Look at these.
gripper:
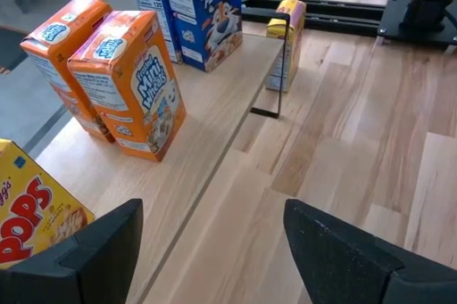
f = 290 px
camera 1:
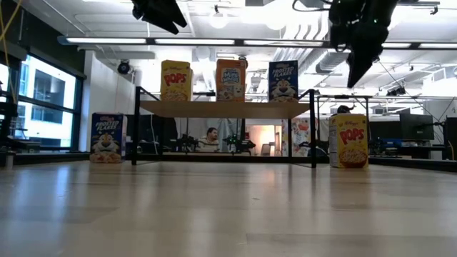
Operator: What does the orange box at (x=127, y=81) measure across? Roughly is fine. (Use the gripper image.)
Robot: In reality, the orange box at (x=127, y=81) is 8 centimetres wide.
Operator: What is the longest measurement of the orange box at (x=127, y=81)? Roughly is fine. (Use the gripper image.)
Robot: The longest measurement of the orange box at (x=127, y=81) is around 13 centimetres.
